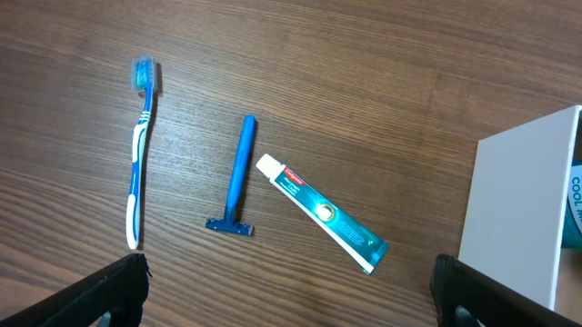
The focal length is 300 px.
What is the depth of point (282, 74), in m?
0.306
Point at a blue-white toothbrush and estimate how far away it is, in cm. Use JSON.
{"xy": [142, 76], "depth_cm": 29.1}
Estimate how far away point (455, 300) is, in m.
0.081
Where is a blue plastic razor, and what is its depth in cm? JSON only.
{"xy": [227, 223], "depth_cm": 26.7}
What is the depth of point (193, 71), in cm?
30.4
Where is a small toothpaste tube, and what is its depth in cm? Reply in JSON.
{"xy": [365, 245], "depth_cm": 26.9}
